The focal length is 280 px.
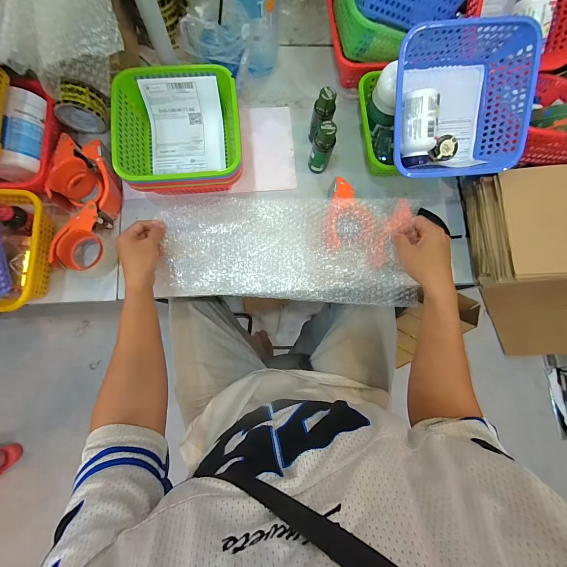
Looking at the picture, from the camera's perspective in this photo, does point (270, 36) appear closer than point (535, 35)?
No

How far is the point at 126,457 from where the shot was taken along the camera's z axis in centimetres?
30.6

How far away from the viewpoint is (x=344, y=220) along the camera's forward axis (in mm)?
534

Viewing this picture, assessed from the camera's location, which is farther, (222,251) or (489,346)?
(489,346)

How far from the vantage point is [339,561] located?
171 mm

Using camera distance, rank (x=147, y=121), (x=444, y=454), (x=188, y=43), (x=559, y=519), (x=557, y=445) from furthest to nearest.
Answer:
1. (x=557, y=445)
2. (x=147, y=121)
3. (x=188, y=43)
4. (x=444, y=454)
5. (x=559, y=519)

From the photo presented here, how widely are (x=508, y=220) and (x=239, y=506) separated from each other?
0.80 m

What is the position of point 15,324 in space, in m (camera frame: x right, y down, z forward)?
(-1.222, 0.187, 1.270)

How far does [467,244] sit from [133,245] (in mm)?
674

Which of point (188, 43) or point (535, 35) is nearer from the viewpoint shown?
point (535, 35)

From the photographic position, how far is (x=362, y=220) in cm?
52.4

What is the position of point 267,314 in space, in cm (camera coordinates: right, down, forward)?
(-7.4, 14.2, 129.1)

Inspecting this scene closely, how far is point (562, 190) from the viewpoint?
542 millimetres

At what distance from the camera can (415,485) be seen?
8.91 inches

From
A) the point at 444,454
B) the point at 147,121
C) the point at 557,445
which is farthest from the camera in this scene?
the point at 557,445

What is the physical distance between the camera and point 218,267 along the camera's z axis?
0.57m

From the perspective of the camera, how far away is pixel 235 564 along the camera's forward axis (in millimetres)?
174

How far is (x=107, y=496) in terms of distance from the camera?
0.26 m

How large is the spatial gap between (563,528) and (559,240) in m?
0.58

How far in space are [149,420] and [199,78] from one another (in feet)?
1.99

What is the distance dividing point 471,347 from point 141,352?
5.125ft

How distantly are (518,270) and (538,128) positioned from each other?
320mm

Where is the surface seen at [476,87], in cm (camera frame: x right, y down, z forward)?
(35.8, -36.4, 51.6)
